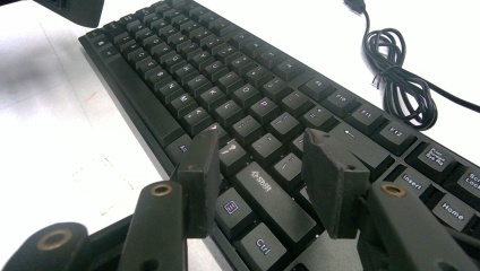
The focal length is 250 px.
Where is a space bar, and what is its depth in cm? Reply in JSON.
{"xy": [165, 129], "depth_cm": 15.9}
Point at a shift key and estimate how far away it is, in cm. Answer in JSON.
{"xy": [289, 221], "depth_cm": 11.6}
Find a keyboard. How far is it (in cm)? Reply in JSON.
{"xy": [197, 76], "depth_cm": 19.1}
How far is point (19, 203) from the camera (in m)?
0.15
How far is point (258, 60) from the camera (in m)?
0.20
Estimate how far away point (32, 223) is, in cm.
14.6
